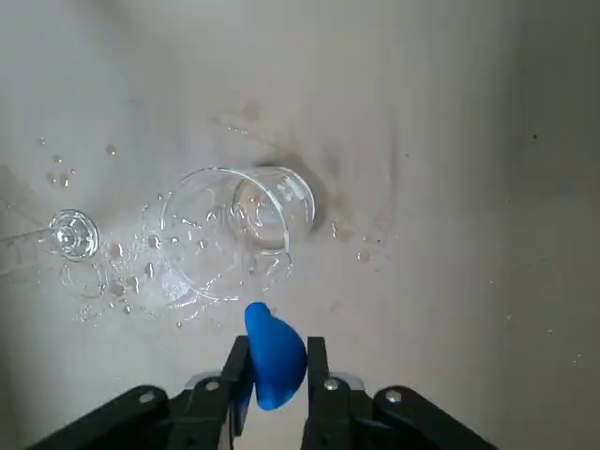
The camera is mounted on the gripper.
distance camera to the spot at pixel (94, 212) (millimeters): 399
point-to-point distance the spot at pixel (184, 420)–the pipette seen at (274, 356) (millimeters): 54
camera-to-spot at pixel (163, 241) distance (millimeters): 389
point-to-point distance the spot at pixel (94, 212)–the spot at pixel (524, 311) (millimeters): 449
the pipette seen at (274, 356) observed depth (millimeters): 136
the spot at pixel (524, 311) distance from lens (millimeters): 330
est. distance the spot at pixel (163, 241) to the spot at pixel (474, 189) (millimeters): 312
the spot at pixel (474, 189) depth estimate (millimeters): 318
